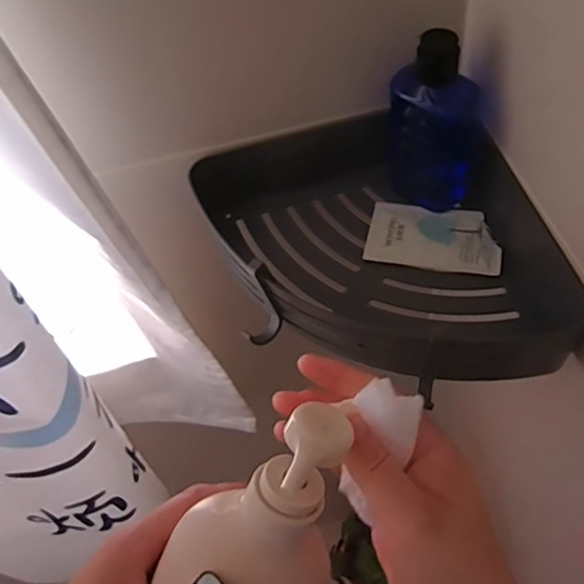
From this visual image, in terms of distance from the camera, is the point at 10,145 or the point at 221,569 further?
the point at 10,145

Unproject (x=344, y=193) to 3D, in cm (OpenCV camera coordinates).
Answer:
(4.5, -8.1, 46.5)

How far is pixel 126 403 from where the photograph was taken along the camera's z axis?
27.29 inches

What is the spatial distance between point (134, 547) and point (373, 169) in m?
0.324

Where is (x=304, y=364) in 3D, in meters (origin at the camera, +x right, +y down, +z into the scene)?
(0.008, 0.038, 0.293)

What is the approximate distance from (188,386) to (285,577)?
16.97 inches

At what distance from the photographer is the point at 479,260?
0.401m

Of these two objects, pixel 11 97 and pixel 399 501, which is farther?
pixel 11 97

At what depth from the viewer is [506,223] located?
40.5cm

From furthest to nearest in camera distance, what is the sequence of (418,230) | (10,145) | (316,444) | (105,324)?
1. (105,324)
2. (418,230)
3. (10,145)
4. (316,444)

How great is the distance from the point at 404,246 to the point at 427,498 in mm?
223

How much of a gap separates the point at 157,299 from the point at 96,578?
222 mm

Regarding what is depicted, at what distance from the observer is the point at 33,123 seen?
1.081 feet

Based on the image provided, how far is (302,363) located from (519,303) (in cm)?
18.0

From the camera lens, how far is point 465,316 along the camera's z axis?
38.7 centimetres

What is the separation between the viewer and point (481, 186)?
0.426 meters

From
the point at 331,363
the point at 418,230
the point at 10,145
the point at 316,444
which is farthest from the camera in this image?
the point at 418,230

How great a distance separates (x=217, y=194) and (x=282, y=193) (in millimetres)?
53

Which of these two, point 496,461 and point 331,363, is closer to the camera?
point 331,363

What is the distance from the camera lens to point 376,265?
1.362 ft

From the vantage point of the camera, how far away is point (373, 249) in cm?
42.0

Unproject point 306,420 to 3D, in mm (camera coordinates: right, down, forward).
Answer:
(7, 54, 236)

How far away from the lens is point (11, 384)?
0.360 m
